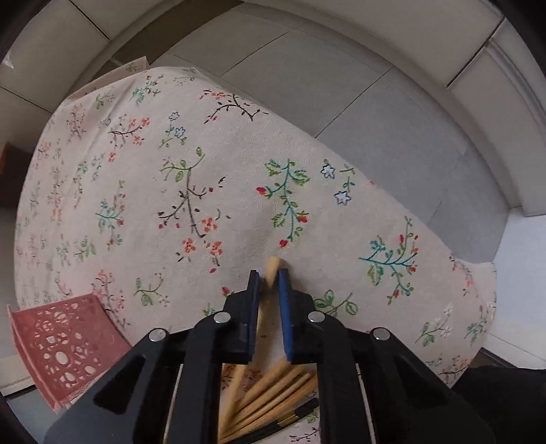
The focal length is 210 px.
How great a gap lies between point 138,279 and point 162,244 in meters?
0.04

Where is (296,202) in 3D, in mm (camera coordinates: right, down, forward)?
(16, -14, 127)

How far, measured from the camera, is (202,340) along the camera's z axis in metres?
0.07

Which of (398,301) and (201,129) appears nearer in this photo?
(398,301)

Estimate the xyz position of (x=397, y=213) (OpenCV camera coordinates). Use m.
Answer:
(0.083, -0.008, 0.119)

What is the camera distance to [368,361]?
61 mm

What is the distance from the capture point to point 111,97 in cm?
14.8

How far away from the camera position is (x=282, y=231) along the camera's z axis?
0.13 metres

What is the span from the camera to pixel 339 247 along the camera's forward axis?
0.12 m

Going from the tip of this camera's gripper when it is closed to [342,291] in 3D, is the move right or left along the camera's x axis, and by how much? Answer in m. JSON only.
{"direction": "right", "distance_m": 0.044}

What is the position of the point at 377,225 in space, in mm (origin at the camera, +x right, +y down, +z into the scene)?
(68, 0, 120)

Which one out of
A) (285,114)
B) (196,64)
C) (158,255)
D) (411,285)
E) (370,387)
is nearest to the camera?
(370,387)

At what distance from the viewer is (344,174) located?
12.4 cm

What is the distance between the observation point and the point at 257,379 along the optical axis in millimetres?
122

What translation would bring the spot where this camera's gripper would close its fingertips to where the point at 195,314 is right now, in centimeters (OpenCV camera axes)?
(-5.2, 2.4, 0.0)

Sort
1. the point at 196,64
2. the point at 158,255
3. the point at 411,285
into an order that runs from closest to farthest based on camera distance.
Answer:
1. the point at 411,285
2. the point at 158,255
3. the point at 196,64

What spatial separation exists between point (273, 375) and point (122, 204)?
172 millimetres

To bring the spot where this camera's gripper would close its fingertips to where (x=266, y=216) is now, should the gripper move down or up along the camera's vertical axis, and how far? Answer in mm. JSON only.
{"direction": "up", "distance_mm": 42}

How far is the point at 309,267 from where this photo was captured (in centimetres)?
12.3

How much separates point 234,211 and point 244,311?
0.07 metres

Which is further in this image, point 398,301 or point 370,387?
point 398,301

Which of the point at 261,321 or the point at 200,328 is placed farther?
the point at 261,321

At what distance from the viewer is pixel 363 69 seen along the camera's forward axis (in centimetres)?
38.8

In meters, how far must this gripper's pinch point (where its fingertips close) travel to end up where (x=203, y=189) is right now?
0.07

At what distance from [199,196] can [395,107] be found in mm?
496

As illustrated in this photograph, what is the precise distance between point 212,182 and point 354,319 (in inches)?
5.06

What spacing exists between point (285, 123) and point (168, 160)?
3.53 inches
